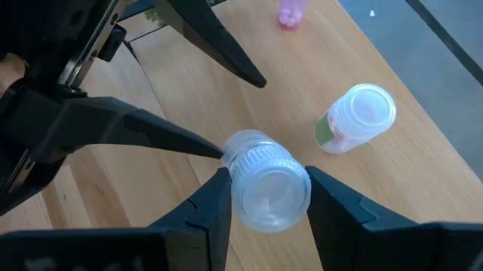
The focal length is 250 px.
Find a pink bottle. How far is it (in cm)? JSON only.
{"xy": [290, 15], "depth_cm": 36.2}
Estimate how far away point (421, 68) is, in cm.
131.7
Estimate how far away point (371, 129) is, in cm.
20.2
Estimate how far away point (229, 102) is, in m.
0.360
